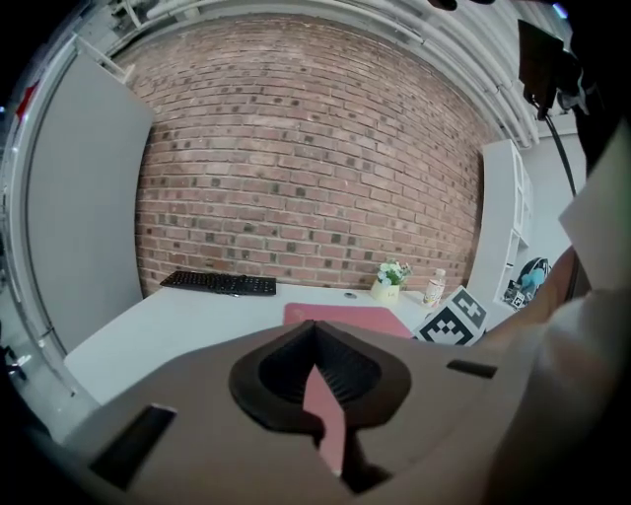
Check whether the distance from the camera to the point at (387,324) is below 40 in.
Yes.
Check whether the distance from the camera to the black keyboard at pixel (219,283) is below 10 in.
No.
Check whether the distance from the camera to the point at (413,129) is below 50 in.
Yes.
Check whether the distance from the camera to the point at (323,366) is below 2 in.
No.
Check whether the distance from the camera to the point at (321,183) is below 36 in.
Yes.
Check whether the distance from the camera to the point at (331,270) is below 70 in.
Yes.
